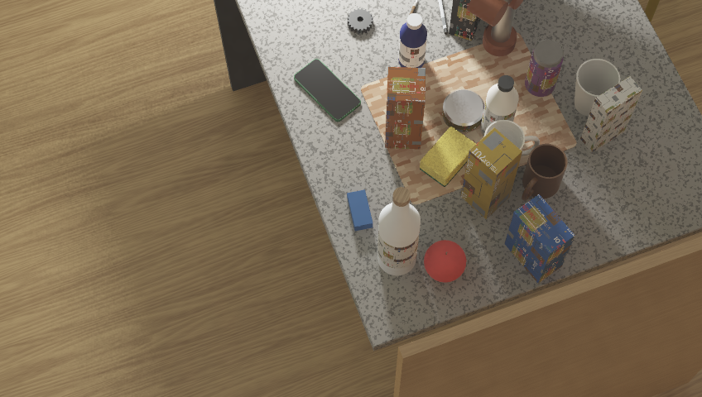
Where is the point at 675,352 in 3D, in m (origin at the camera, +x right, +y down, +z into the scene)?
(0.715, 0.340, 2.661)

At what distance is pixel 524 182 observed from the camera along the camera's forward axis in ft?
7.879

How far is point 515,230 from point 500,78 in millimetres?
288

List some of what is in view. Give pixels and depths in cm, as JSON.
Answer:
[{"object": "box", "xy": [405, 107], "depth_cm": 228.9}, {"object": "bottle", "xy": [398, 234], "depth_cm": 216.4}]

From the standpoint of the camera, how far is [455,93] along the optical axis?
8.073 ft

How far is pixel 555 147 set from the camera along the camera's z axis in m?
2.347

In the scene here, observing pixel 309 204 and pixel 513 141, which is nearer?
pixel 513 141

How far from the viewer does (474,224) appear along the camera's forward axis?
2386mm

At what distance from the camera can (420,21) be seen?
7.835ft

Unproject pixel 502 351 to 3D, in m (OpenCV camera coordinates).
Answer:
(0.257, 0.260, 2.060)

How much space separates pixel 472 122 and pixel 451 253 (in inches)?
11.94

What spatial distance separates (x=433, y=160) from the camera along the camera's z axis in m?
2.396

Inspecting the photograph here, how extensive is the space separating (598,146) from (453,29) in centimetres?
39.2

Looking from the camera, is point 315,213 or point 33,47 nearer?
point 315,213

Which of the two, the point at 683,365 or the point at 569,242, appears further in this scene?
the point at 683,365

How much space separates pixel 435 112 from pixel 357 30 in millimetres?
252

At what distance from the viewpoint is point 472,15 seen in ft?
8.090

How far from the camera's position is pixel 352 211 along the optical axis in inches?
93.49
